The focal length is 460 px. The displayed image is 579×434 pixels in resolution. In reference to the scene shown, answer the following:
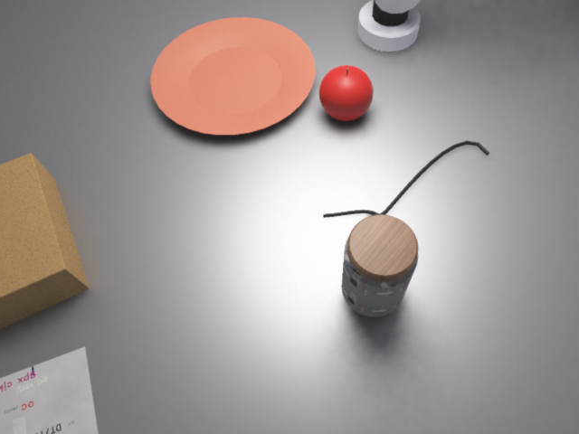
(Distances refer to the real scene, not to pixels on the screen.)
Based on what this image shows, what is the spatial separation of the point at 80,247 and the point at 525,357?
0.552 metres

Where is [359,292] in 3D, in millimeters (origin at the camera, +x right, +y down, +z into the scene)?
(74, 79, 481)

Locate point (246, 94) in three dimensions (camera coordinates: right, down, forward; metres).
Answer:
(-0.065, -0.188, 0.720)

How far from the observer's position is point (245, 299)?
560 millimetres

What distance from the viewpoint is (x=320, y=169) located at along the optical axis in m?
0.646

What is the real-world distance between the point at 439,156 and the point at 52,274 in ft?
1.651

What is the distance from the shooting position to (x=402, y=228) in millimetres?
458

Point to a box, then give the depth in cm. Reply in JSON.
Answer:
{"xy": [4, 248], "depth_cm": 54.8}

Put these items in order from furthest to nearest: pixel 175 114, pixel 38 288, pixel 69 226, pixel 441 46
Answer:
pixel 441 46 → pixel 175 114 → pixel 69 226 → pixel 38 288

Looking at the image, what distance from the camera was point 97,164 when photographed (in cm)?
67.6

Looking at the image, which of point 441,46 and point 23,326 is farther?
point 441,46

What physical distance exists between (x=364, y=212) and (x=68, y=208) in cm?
39.4

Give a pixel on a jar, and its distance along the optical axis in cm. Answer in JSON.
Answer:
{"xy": [378, 264], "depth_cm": 44.1}

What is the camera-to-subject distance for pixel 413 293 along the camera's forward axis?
548 mm

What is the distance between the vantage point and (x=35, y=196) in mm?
580

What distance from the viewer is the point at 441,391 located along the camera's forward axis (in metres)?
0.492

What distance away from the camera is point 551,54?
2.391ft

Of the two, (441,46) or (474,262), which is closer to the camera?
(474,262)

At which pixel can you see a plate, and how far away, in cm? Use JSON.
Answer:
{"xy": [232, 76], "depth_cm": 74.1}

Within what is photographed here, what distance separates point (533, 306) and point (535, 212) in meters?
0.134
